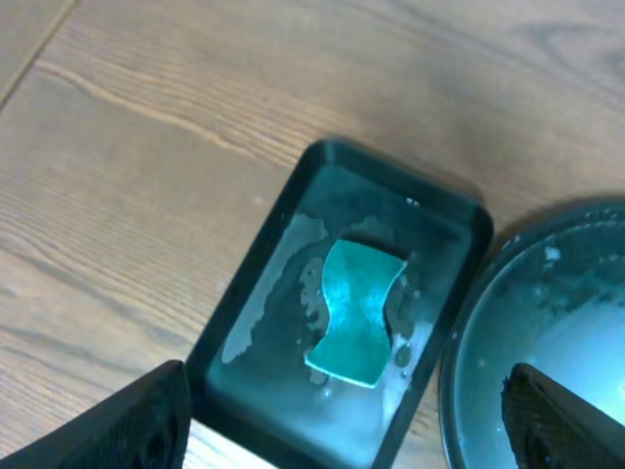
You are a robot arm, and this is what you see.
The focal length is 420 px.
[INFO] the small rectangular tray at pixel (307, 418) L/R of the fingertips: left
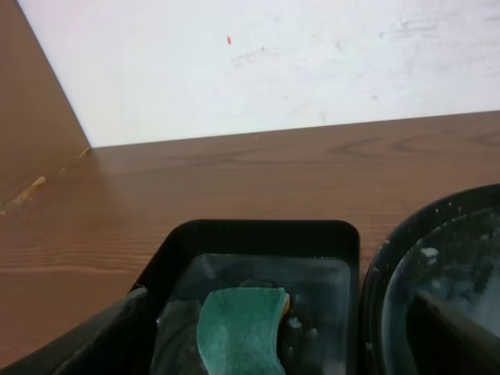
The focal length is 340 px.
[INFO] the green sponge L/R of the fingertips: left
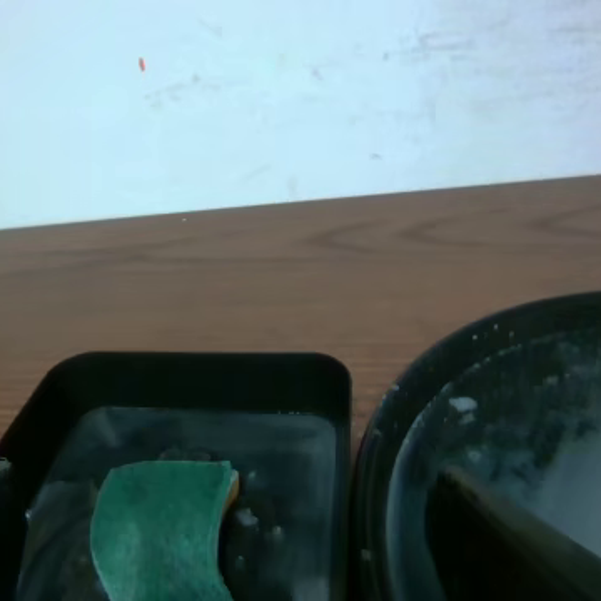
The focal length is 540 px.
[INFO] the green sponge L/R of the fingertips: left
